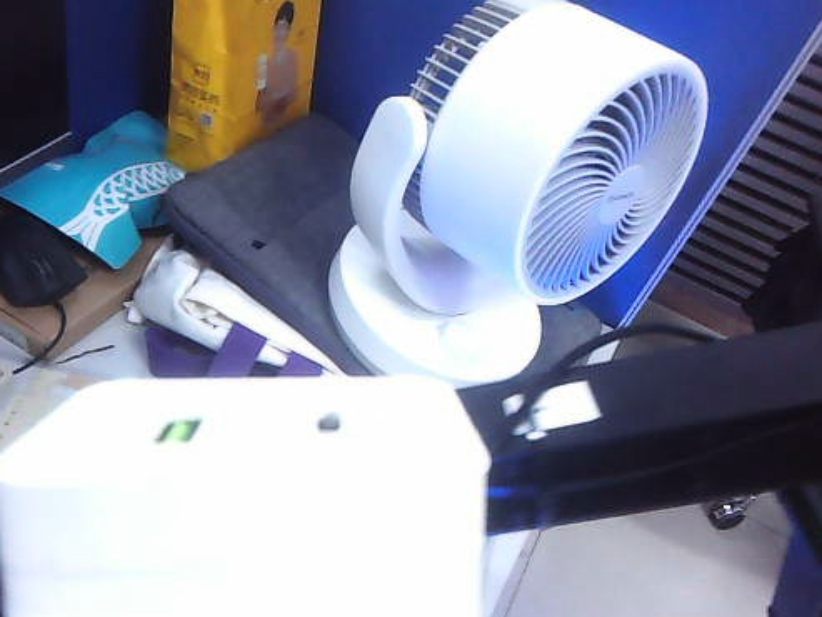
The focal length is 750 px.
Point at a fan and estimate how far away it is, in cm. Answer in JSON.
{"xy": [536, 155], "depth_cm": 47.6}
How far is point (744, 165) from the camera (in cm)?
210.6
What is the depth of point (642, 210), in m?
0.587
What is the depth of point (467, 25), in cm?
54.3
